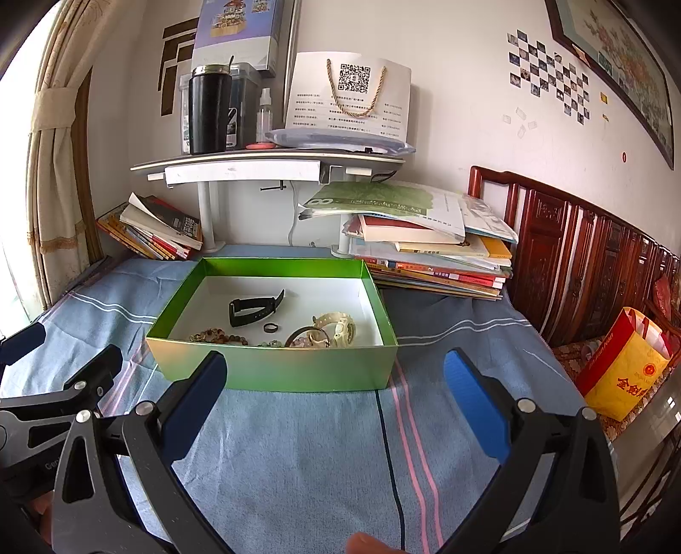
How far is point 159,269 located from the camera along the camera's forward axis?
48.6 centimetres

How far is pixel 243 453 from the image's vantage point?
0.203 meters

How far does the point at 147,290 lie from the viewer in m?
0.427

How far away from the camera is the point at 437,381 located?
0.969ft

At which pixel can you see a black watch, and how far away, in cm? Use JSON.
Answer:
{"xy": [253, 309], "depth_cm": 39.6}

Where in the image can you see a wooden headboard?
(588, 256)

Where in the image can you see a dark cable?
(387, 448)

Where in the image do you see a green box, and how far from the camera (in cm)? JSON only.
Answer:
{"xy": [273, 367], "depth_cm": 25.3}

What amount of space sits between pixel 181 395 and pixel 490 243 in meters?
0.522

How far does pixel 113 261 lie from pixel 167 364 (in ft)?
1.626

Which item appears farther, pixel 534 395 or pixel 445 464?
pixel 534 395

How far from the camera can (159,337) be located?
254 mm

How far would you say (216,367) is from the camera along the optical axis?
94 mm

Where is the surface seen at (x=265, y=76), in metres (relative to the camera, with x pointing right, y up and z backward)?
(-0.161, 0.455, -0.451)

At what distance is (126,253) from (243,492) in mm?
678

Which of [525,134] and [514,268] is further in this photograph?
[514,268]

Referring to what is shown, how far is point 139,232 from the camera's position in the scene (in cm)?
49.5

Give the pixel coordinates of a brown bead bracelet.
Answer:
[219,337]

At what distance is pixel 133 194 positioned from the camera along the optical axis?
1.382 feet

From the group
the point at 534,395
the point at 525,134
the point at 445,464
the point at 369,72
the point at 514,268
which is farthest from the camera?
the point at 514,268

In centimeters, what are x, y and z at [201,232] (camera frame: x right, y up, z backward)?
(-34.4, 11.3, -59.5)

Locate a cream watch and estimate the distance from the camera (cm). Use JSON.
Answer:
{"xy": [339, 330], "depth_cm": 32.4}

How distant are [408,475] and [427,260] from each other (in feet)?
1.097
